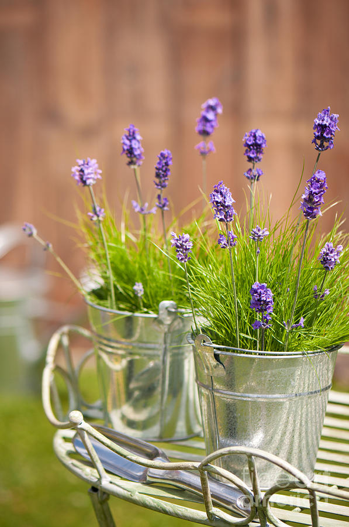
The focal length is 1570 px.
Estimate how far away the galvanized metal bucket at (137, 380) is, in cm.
187.9
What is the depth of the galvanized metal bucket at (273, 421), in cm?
173.2
